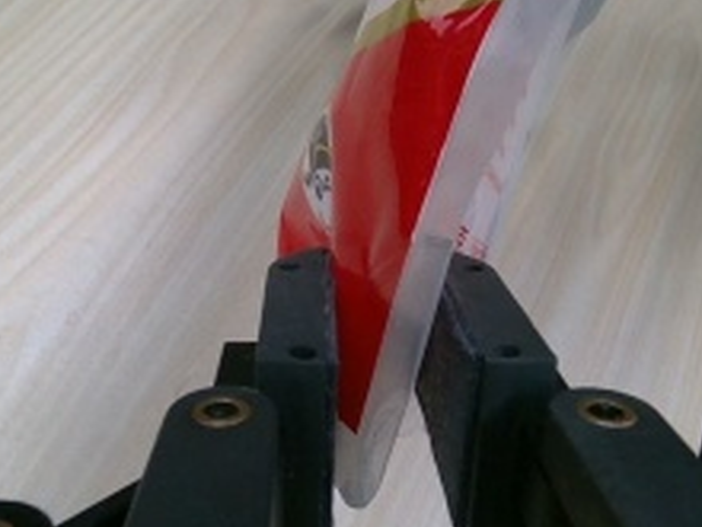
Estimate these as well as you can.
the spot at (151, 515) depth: 5.9 cm
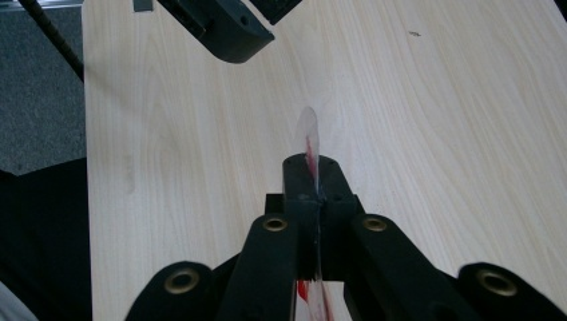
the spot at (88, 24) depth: 31.7 cm
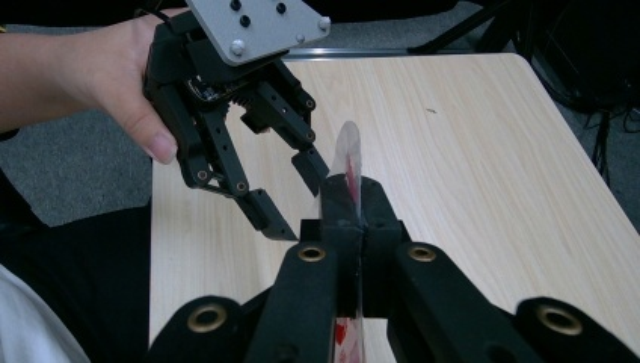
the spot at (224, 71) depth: 15.8 cm
